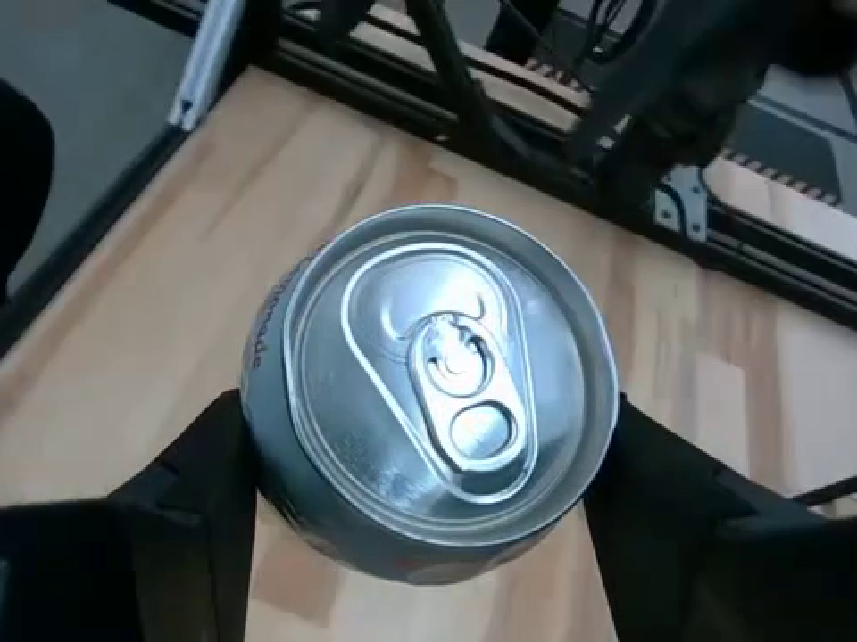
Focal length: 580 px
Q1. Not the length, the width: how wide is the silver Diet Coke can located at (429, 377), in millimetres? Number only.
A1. 60

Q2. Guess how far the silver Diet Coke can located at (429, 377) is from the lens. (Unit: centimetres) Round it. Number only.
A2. 8

